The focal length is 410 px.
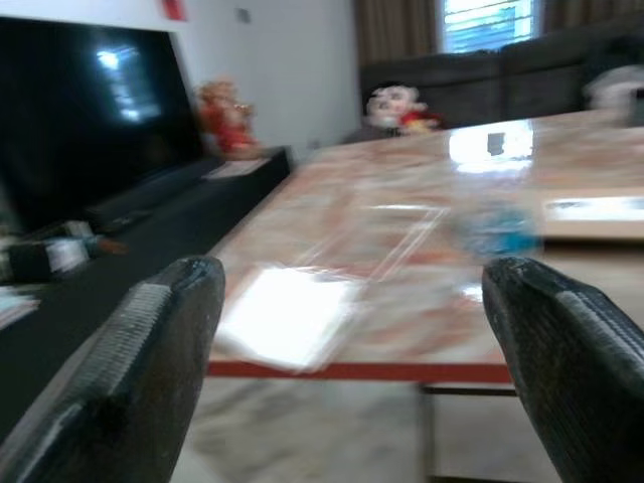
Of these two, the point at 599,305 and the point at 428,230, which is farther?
the point at 428,230

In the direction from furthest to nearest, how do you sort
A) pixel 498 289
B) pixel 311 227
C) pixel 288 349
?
1. pixel 311 227
2. pixel 288 349
3. pixel 498 289

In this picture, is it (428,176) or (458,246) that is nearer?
(458,246)

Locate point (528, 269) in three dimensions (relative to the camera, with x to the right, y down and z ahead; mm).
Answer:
(41, 6, 81)

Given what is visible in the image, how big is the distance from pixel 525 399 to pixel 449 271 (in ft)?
1.086

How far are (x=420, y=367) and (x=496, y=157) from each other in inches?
24.04

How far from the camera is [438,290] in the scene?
0.376 metres

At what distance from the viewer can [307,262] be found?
0.479m

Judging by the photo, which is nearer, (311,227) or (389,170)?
(311,227)

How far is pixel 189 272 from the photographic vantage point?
0.083 meters

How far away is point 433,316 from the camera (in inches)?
13.49

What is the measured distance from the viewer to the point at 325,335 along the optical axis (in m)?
0.325

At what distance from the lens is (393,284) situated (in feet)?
1.311

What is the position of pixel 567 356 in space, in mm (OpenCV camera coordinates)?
(41, 19, 68)

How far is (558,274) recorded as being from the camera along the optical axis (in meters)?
0.077

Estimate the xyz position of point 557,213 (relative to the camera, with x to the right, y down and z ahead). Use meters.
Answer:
(0.259, -0.030, 0.448)

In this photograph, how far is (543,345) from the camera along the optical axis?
7.4cm

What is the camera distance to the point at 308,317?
34.7 cm

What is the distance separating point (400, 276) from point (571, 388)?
1.134ft

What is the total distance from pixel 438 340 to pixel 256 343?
14.6 cm

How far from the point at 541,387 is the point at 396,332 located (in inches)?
10.25

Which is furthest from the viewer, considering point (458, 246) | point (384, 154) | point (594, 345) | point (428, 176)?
point (384, 154)

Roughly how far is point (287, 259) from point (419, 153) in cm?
52.5
